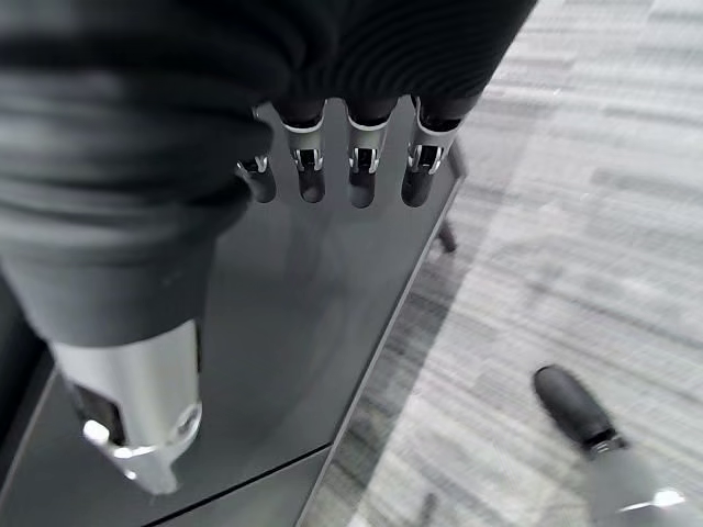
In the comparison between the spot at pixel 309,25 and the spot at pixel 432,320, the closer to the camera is the spot at pixel 309,25.
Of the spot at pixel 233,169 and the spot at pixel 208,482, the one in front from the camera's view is the spot at pixel 233,169.
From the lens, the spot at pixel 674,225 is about 19.5 inches away.
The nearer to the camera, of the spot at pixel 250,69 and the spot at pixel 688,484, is the spot at pixel 250,69.
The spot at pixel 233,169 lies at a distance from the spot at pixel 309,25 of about 1.0 inches.
